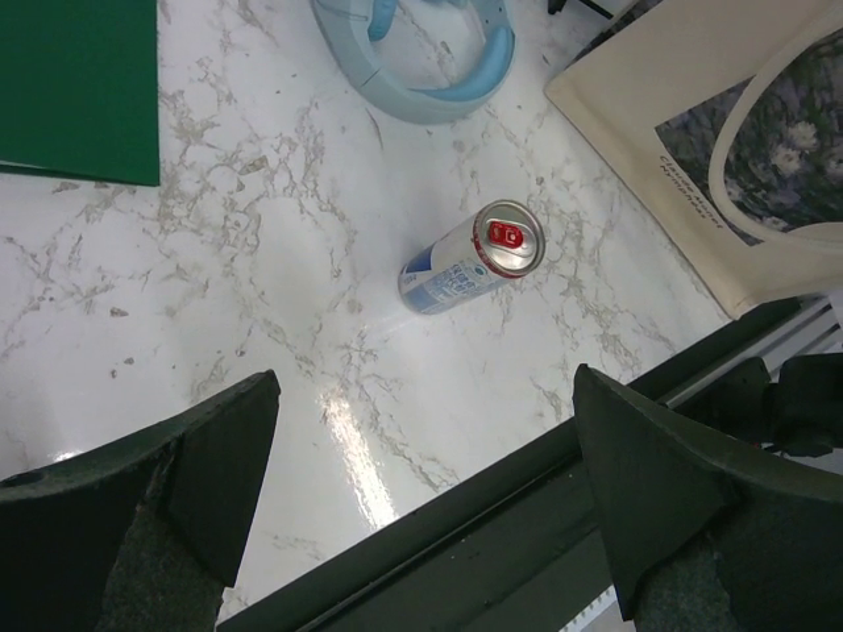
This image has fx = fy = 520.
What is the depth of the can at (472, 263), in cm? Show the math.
Real size ≈ 4.8 cm
Opposite edges: (451, 232), (491, 290)
Size in the image = √((491 - 451)² + (290 - 232)²) = 70 px
Distance = focal length · real size / size in the image = 520 · 4.8 / 70 = 35.7 cm
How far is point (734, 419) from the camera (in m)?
0.538
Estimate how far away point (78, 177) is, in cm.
34.1
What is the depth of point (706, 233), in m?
0.558
